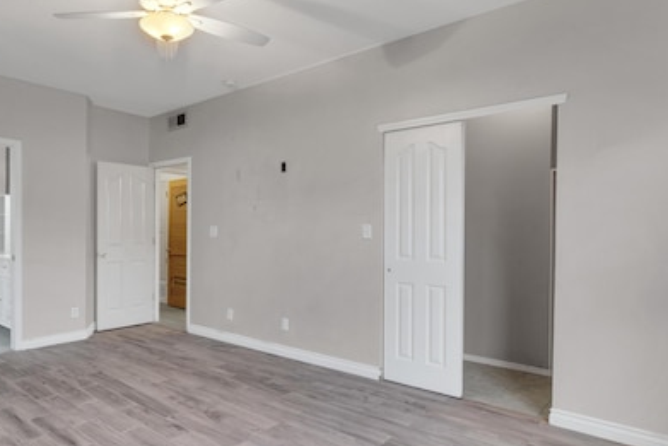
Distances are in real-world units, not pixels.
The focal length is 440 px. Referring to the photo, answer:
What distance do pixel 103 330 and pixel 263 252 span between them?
2.34 m

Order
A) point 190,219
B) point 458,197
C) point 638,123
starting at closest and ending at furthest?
1. point 638,123
2. point 458,197
3. point 190,219

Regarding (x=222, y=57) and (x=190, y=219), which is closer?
(x=222, y=57)

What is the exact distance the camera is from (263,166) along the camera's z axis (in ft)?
14.7

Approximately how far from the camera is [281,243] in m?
4.37

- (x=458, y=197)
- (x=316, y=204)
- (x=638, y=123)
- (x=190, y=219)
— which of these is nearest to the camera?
(x=638, y=123)

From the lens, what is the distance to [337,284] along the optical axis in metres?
3.98

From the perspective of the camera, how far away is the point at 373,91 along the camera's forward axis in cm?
381

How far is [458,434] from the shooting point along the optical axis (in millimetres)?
2804

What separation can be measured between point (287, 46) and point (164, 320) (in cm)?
402

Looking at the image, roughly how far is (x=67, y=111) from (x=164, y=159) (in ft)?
4.16

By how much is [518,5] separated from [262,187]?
2.61 m

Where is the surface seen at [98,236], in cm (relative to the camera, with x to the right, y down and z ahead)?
(-288, 17, 497)

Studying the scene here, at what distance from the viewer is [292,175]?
14.0ft

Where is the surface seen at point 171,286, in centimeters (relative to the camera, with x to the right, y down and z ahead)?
(-274, 106, 699)

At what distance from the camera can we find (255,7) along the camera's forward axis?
9.79ft

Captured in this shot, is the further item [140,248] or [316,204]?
[140,248]

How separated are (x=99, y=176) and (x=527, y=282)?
15.7 ft

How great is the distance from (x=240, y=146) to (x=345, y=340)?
233cm

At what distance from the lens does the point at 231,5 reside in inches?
116

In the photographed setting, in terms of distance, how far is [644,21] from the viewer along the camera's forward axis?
2.84 meters

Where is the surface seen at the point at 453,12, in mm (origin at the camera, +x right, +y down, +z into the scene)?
(800, -1467, 3264)

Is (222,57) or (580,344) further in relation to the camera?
(222,57)
